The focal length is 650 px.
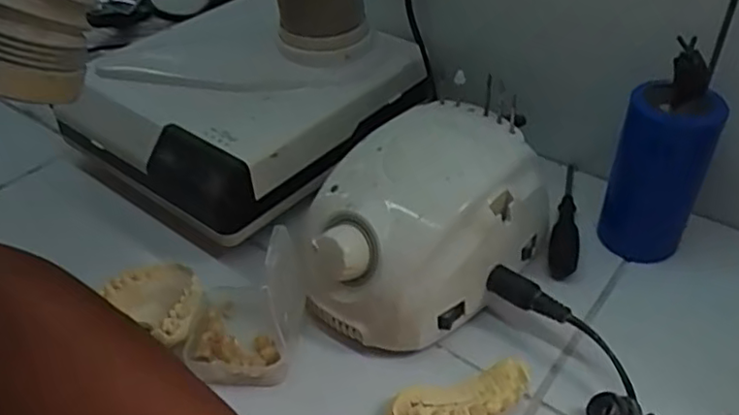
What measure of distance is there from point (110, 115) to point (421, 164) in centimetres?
20.2

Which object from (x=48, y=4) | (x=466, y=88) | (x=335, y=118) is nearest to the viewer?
(x=48, y=4)

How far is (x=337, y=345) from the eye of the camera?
14.10 inches

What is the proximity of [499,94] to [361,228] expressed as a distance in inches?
4.42

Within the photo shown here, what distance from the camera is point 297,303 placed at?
0.35m

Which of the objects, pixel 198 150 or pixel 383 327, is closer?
pixel 383 327

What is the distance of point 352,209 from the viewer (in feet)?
1.08

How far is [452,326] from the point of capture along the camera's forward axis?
0.35 metres

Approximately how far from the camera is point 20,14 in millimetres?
266

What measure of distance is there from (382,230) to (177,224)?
0.489ft

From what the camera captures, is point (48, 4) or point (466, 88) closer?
point (48, 4)

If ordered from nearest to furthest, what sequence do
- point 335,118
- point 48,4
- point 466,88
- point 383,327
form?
point 48,4 → point 383,327 → point 466,88 → point 335,118

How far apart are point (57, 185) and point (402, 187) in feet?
0.87

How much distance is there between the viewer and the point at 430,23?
0.48 meters

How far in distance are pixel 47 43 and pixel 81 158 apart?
0.651ft

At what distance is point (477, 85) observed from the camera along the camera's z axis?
37.3 centimetres

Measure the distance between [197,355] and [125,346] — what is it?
2.43 inches

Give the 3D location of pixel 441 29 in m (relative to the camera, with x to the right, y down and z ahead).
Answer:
(0.054, -0.134, 0.486)

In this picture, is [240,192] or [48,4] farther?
[240,192]

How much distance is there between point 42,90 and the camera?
0.28 m

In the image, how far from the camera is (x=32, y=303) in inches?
11.24

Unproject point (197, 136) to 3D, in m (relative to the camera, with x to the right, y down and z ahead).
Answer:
(-0.102, -0.042, 0.383)

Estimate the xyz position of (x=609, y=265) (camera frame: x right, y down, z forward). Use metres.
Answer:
(0.146, 0.035, 0.393)
